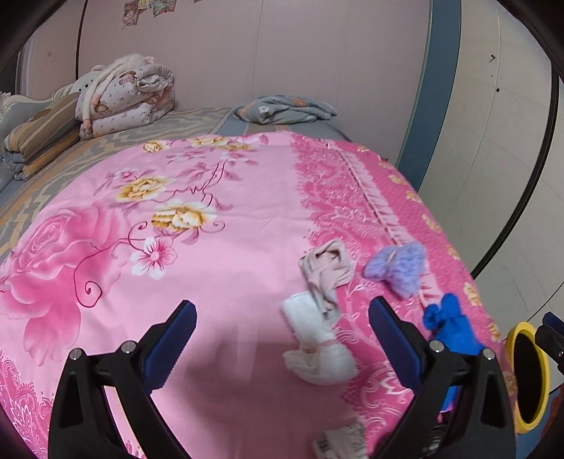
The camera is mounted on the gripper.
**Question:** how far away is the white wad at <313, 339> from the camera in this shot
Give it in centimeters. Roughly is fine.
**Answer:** 15

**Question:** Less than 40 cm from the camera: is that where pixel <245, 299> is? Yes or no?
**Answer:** yes

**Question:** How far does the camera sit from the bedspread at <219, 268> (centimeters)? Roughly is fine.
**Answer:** 23

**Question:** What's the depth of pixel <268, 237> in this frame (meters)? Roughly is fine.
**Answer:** 0.27

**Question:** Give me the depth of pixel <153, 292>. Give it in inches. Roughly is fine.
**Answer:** 8

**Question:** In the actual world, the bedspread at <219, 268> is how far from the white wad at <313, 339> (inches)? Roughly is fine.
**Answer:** 5

